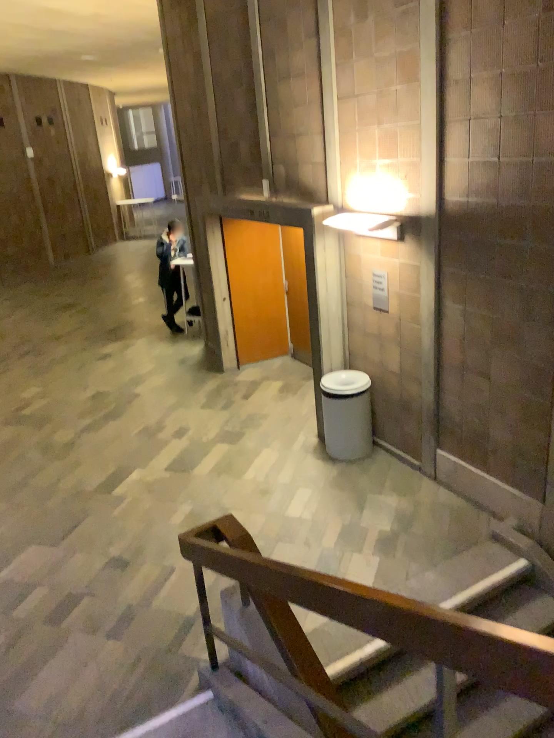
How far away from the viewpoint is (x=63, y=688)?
3.53 m

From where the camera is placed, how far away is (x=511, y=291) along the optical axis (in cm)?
404

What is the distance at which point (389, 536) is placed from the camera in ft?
15.1

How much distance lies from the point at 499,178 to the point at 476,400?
161 centimetres

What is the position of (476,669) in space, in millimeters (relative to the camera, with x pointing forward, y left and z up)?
(1249, -408, -628)

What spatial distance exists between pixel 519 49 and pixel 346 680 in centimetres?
366

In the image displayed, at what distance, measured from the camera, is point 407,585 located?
13.5ft

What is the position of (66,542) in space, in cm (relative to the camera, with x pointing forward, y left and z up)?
(484, 165, -143)

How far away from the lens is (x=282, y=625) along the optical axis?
2.61 metres

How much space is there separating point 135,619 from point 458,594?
2.10 meters

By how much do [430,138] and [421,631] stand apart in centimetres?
369

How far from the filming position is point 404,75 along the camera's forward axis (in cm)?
439

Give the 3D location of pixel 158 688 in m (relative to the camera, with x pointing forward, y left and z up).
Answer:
(3.44, 0.66, -1.84)

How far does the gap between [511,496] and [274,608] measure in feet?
8.27

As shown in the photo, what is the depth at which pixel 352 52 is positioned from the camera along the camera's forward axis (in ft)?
15.4

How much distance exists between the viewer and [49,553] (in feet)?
15.5

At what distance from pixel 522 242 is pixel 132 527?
3573 mm

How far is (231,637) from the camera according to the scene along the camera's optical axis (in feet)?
10.7
